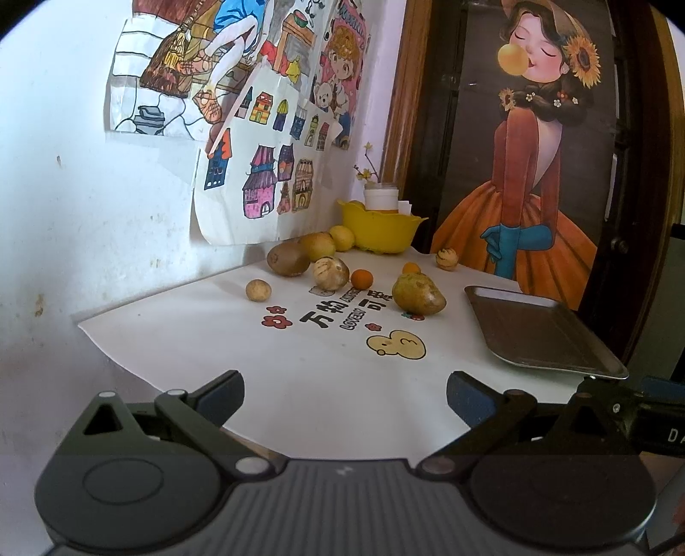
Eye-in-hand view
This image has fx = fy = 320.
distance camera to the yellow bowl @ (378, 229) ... 67.6 centimeters
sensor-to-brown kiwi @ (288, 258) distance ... 44.4 centimeters
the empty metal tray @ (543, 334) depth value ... 40.3 centimeters
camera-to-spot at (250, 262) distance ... 48.5 centimeters
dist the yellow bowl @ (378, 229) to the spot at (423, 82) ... 47.5 centimeters
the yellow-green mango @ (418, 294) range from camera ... 38.6 centimeters
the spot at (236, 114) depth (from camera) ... 33.6 centimeters
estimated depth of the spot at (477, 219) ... 96.2 centimeters
